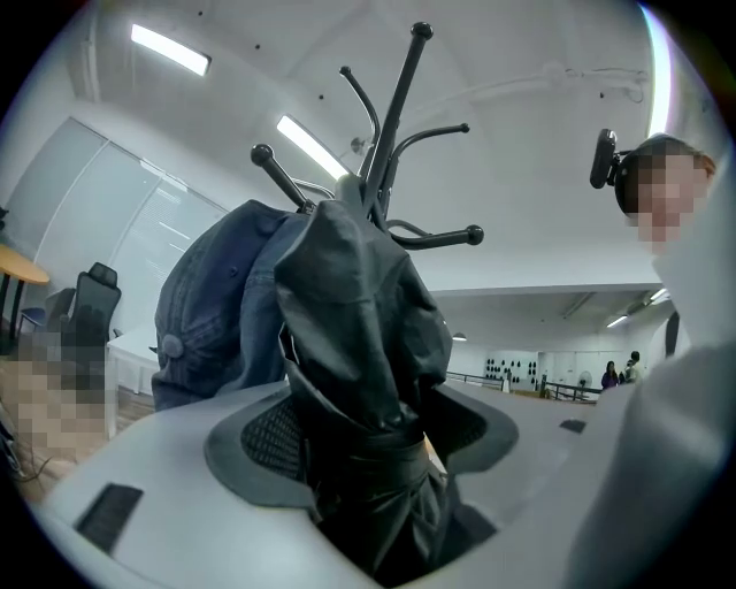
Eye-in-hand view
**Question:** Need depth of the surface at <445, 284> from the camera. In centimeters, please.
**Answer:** 233.4 centimeters or so.

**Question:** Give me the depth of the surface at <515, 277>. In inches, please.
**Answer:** Estimated at 67.3 inches.

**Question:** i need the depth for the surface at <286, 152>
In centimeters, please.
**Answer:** It's 205.1 centimeters away.

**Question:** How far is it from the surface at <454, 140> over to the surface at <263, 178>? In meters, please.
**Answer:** I get 2.797 meters.

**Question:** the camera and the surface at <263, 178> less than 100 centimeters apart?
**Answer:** nope

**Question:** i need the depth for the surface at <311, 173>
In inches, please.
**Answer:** 93.9 inches.

